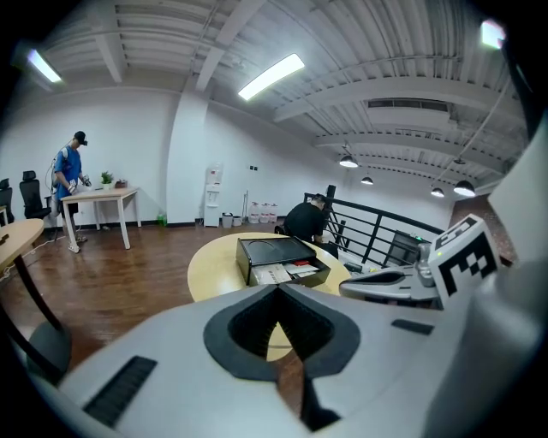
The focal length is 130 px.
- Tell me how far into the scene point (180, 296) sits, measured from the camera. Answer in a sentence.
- Point (180, 296) has a depth from the camera of 2.9 feet.
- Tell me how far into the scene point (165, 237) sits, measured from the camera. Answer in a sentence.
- Point (165, 237) has a depth from the camera of 5.7 feet.
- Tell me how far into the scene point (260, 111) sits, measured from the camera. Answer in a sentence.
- Point (260, 111) has a depth from the camera of 8.5 feet.
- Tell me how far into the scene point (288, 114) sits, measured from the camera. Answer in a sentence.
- Point (288, 114) has a depth from the camera of 8.1 feet.
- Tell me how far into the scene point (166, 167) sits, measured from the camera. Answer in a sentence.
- Point (166, 167) has a depth from the camera of 6.3 feet.
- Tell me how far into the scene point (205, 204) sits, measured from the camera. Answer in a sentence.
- Point (205, 204) has a depth from the camera of 7.8 feet.
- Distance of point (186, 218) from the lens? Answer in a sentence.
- Relative to the camera, point (186, 218) sits at a depth of 7.6 feet.
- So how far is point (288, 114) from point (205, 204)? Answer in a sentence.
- Point (288, 114) and point (205, 204) sit about 8.8 feet from each other.
